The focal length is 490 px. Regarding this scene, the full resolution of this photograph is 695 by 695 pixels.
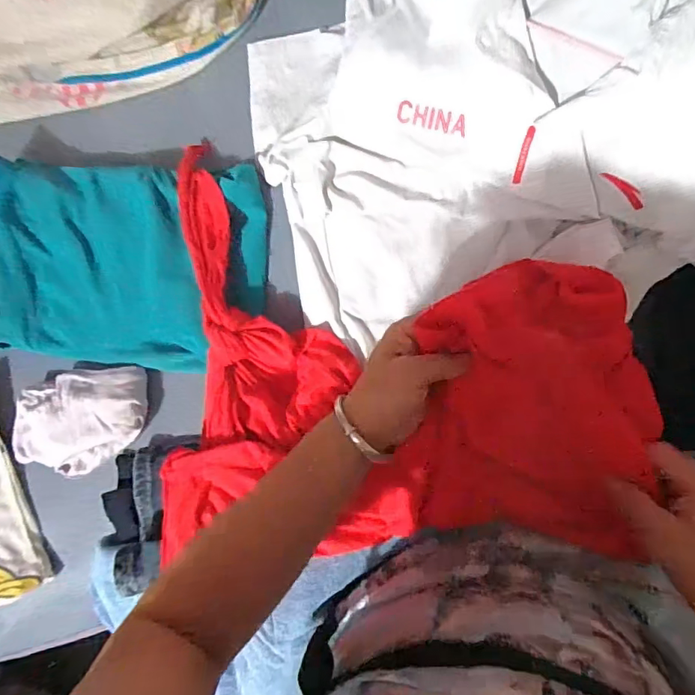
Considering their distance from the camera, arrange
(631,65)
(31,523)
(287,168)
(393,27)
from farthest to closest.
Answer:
(31,523), (287,168), (393,27), (631,65)

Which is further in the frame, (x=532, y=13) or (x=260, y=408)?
(x=260, y=408)

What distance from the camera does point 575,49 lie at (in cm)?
36.9

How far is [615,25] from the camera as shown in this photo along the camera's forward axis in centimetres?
34.6

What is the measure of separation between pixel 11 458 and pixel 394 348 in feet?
1.558

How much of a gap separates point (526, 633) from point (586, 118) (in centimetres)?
38.1

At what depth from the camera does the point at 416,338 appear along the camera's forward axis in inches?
13.69

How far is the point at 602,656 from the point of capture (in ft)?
1.025

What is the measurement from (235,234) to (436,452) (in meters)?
0.299

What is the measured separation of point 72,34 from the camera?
0.553 m

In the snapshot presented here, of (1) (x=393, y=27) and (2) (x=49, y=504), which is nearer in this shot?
(1) (x=393, y=27)

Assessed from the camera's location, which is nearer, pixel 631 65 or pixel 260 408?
pixel 631 65

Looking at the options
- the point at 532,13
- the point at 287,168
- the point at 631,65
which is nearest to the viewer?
the point at 631,65

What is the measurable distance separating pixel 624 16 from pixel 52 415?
62.0 cm

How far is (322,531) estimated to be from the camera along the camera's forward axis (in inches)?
15.18

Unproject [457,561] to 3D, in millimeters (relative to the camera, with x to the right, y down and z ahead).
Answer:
(93, 180, 409)

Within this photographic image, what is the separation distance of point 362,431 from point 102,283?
361mm

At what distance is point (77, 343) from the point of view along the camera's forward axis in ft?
1.818

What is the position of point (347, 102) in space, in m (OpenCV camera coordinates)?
(0.001, -0.227, 0.454)

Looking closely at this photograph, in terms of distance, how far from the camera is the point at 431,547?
17.13 inches

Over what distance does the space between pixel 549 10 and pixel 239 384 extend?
41.4cm

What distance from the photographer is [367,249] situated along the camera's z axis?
1.590ft

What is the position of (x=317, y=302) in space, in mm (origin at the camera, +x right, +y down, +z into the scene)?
(-29, -46, 503)
